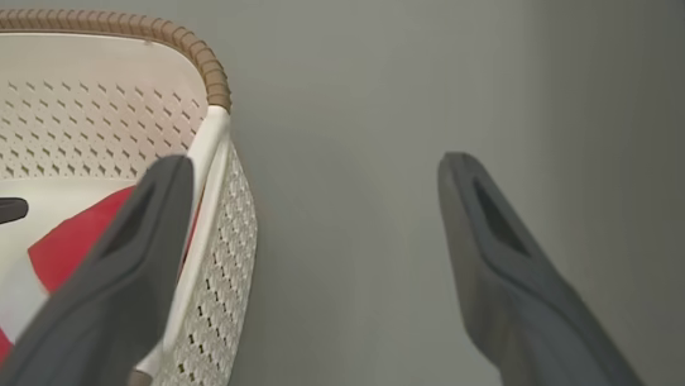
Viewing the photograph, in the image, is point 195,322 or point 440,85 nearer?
point 195,322

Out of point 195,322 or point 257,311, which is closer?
point 195,322

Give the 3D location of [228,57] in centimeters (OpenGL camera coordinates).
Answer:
(-9.1, 10.9, -49.5)

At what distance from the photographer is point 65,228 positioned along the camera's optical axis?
37.5 cm

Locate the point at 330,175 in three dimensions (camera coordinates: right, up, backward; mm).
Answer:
(-8, 12, -423)

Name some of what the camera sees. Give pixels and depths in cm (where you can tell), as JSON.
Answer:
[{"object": "basket", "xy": [37, 24], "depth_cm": 33.3}, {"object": "clothing", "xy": [61, 253]}]

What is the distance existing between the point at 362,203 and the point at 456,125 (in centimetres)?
8.4

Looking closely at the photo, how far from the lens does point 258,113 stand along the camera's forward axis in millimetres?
461

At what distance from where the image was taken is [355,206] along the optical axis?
408 mm

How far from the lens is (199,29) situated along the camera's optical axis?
518mm

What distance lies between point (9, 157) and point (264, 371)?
0.780 feet

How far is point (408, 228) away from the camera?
39.3cm

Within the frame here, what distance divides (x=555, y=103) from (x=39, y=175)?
364mm

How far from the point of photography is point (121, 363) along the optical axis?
0.270ft

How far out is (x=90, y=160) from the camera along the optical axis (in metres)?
0.426

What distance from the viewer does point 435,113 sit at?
1.412 ft

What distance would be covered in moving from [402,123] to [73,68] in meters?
0.211
